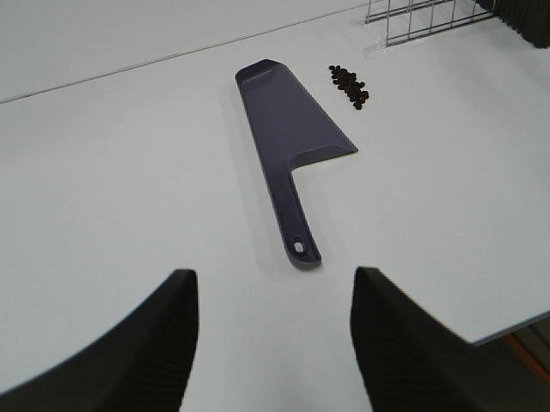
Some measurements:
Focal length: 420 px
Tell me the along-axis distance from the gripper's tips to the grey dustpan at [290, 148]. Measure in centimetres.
Approximately 40.0 cm.
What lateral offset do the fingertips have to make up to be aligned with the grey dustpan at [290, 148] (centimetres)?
2.7 cm to the right.
